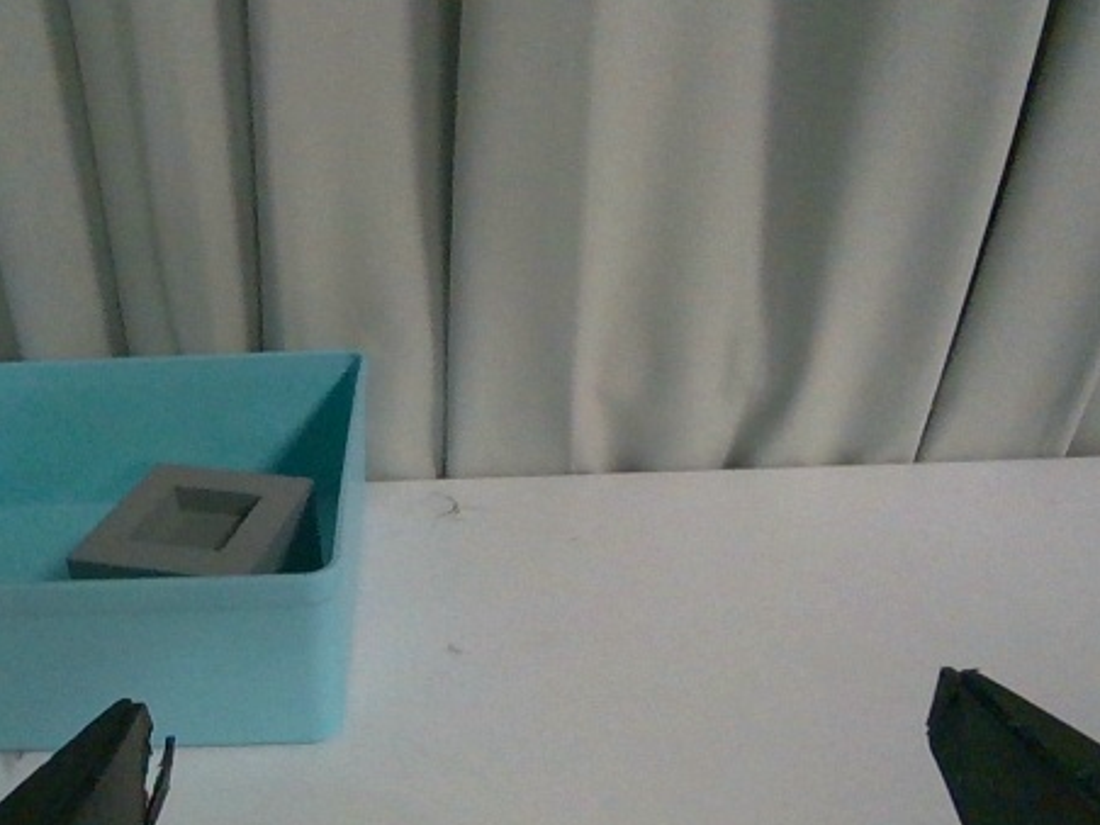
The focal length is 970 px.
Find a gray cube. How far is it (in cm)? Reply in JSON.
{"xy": [193, 522], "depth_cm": 48.8}
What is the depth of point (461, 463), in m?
0.66
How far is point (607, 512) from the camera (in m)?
0.62
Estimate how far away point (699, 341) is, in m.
0.61
